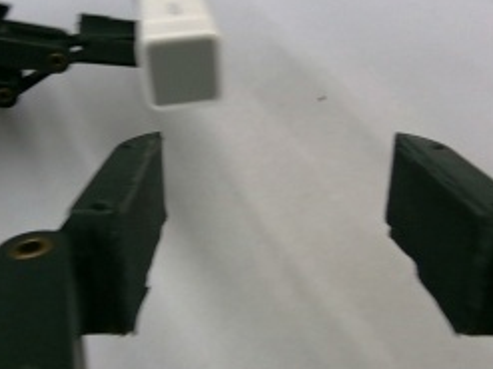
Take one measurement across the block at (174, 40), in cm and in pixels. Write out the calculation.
Physical size ≈ 2.1 cm
Endpoints: (138, 42), (218, 39)
Apparent size = √((218 − 138)² + (42 − 39)²) = 80 px
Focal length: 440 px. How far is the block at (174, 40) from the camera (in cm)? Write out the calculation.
Depth = focal length × physical size ÷ apparent size = 440 × 2.1 ÷ 80 = 11.6 cm
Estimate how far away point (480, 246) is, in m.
0.070
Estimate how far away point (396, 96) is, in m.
0.215
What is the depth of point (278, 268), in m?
0.173
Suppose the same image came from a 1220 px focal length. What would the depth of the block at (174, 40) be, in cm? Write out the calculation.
Depth = focal length × physical size ÷ apparent size = 1220 × 2.1 ÷ 80 = 32.0 cm
